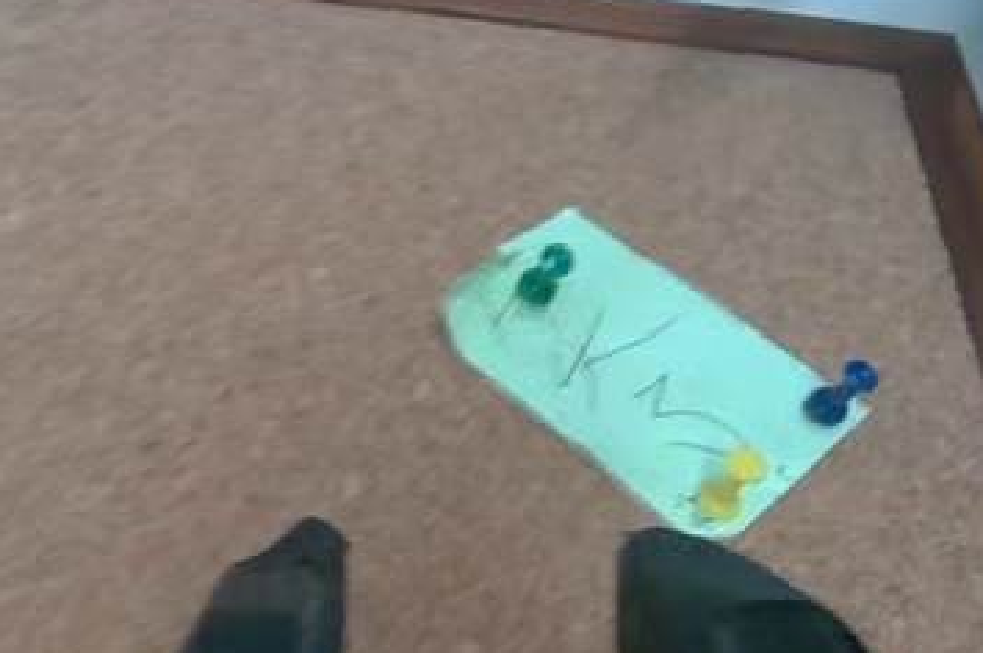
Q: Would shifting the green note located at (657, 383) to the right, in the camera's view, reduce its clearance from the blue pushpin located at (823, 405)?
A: Yes
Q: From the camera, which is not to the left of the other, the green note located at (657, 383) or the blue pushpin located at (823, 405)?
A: The blue pushpin
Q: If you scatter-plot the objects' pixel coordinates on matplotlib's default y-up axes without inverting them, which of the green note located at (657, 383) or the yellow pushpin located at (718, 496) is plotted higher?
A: The yellow pushpin
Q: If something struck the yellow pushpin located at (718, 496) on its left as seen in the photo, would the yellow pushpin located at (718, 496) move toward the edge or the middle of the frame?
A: The edge
